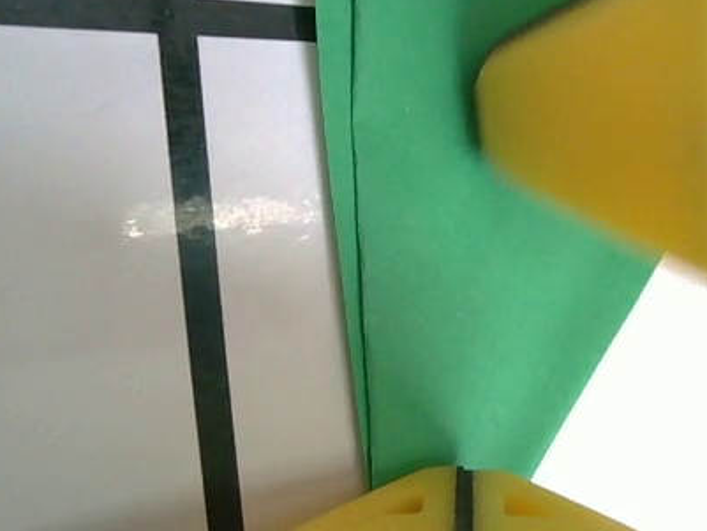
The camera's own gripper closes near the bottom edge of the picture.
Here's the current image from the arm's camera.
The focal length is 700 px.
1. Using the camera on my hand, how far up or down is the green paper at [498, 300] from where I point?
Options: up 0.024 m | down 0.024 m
up 0.024 m
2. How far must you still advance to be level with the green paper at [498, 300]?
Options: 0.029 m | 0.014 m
0.014 m
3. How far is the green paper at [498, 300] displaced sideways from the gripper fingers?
Right 0.005 m
